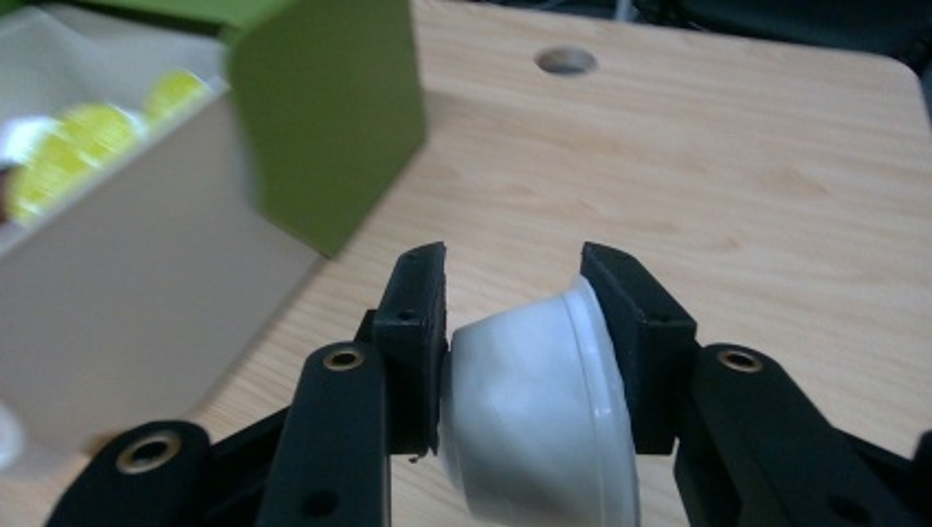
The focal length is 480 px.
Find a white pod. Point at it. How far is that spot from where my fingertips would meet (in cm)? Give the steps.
Where the fingertips would meet: at (503, 291), depth ≈ 11.2 cm
White pod: at (535, 422), depth ≈ 7.7 cm
Forward = object depth - fingertip depth = 7.7 - 11.2 = -3.5 cm
Right of the fingertips ≈ 0.3 cm
Down from the fingertips ≈ 1.9 cm
Straight-line distance = √(forward² + right² + down²) = √((-3.5)² + 0.3² + 1.9²) = 4.0 cm
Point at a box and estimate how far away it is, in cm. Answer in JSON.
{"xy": [152, 271], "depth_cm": 16.5}
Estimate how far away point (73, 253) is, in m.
0.139
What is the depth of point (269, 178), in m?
0.196
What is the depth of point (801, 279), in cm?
23.9
